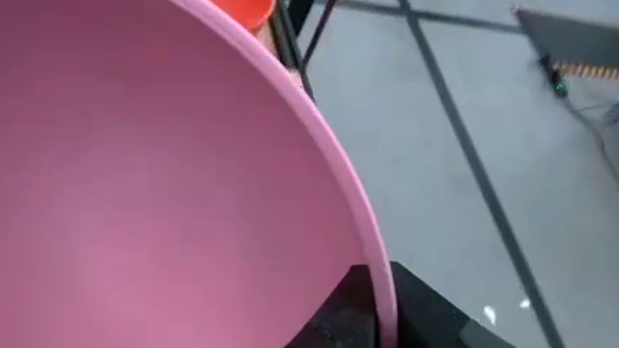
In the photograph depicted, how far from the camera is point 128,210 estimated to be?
0.411ft

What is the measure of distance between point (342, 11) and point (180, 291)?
2.052 metres

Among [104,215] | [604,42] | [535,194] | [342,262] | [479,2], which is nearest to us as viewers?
[342,262]

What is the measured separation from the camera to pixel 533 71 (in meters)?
2.292

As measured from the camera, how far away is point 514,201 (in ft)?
5.773

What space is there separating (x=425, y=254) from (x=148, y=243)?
1.451 metres

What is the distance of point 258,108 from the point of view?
0.339 ft

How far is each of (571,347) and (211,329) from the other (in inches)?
68.58

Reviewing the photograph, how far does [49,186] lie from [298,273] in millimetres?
72

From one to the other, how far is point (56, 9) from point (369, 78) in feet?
5.965

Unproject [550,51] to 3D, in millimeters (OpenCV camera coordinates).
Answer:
(1301, -655, 2403)

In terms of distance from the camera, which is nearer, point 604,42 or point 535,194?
point 535,194

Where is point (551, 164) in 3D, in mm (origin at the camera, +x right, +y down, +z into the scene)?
(1085, -42, 1960)

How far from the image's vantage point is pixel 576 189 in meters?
1.926

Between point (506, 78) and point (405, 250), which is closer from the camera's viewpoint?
point (405, 250)

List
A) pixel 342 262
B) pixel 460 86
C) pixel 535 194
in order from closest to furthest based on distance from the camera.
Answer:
pixel 342 262, pixel 535 194, pixel 460 86

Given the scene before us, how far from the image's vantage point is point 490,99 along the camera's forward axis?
2.057 metres

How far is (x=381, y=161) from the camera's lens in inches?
64.48

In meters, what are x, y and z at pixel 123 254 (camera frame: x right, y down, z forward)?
(-0.053, 0.023, 0.128)

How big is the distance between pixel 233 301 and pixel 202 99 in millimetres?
55

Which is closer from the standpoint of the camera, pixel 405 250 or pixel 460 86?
pixel 405 250

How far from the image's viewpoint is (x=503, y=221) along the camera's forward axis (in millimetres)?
1686

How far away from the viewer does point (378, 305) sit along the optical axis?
8.1 cm
